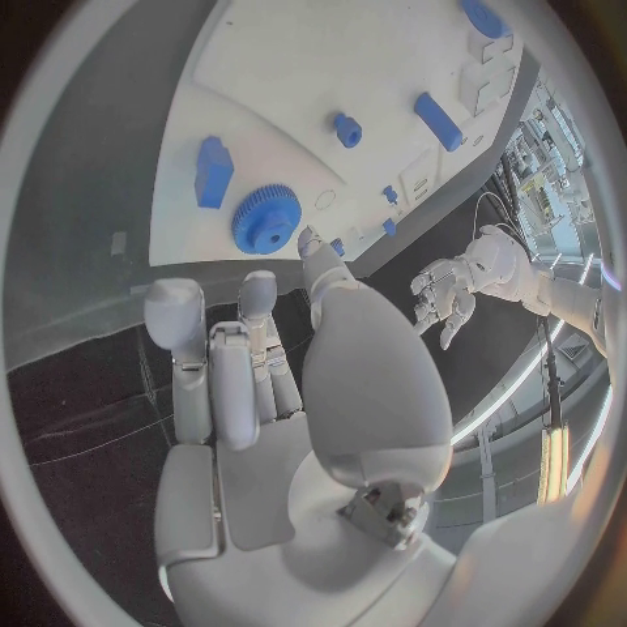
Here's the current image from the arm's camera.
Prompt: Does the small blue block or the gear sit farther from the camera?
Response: the gear

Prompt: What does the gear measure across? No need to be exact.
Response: 5 centimetres

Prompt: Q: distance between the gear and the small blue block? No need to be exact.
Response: 6 centimetres

